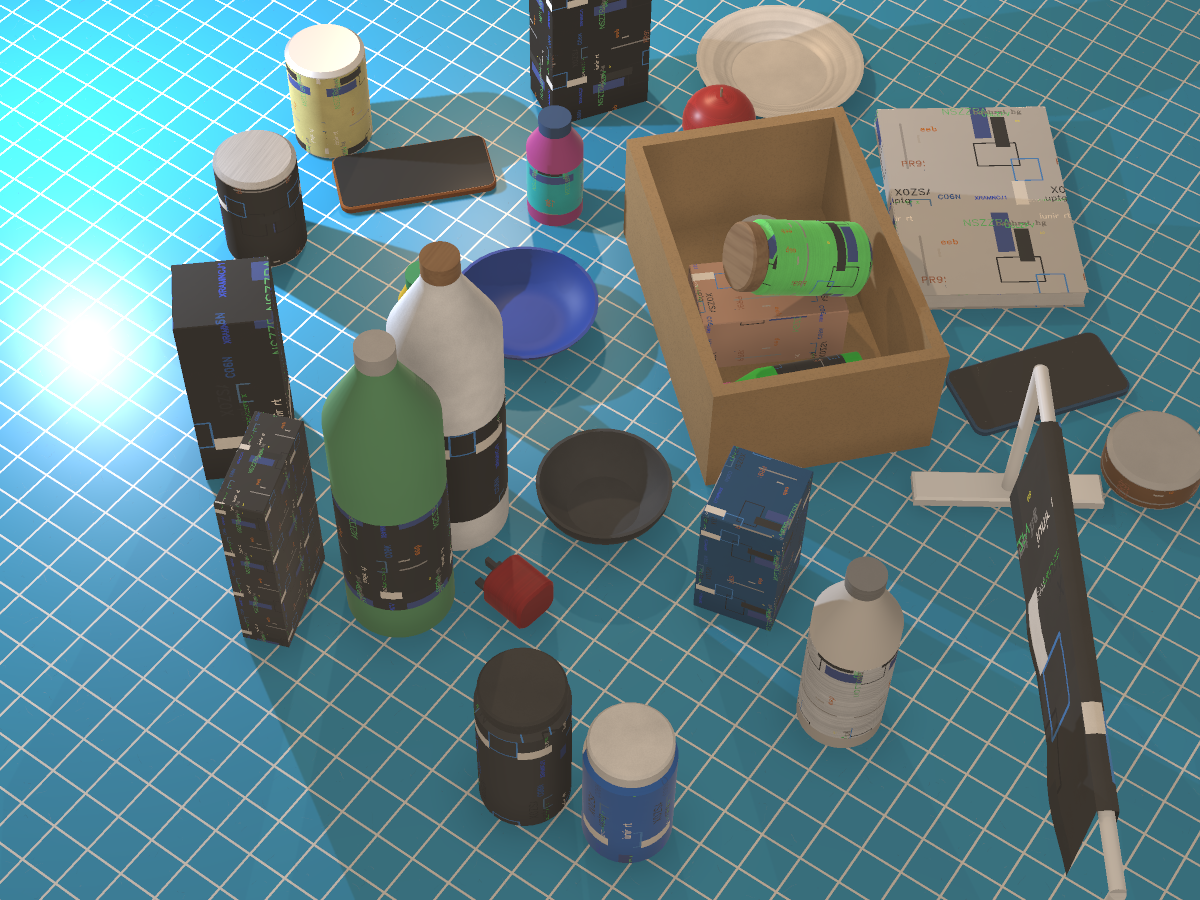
Question: depth check: the box at (228, 352) beyond the plate at (782, 59)? Return a boolean.
Answer: false

Question: Please tell me the depth of the phone at (1009, 376) as seen from the camera.
Answer: It's roughly 1.86 m from the lens.

Question: In three-dimensional space, how far apart are the surface at (347, 212) and the plate at (782, 59)?
Answer: It's about 0.47 m.

Question: How far do you reckon the surface at (747, 19) is from the box at (228, 352)?
Answer: It comes to 0.73 m.

Question: What's nearer the camera in this picture, the surface at (298, 39) or the bottle at (389, 491)?
Answer: The bottle at (389, 491) sits closer.

